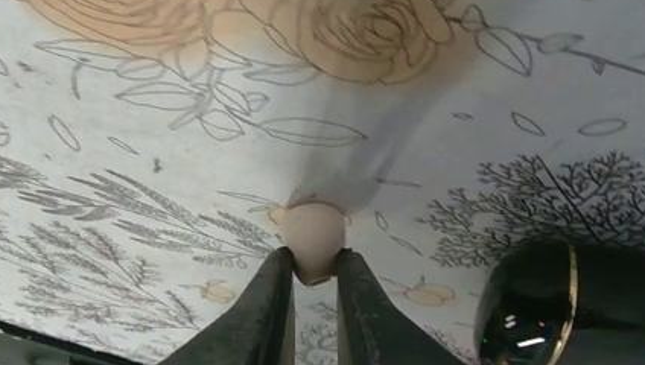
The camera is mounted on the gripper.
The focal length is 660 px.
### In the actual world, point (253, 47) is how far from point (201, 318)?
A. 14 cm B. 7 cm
A. 14 cm

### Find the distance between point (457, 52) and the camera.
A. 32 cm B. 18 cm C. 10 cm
C. 10 cm

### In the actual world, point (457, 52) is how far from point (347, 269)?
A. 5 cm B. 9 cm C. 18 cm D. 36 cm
A. 5 cm

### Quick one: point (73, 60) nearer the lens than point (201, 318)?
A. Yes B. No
A. Yes

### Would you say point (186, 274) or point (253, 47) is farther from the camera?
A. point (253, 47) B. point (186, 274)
B. point (186, 274)

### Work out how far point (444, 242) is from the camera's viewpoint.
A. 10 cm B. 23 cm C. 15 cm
C. 15 cm

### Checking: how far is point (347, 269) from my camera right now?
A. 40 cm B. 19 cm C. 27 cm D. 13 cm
D. 13 cm

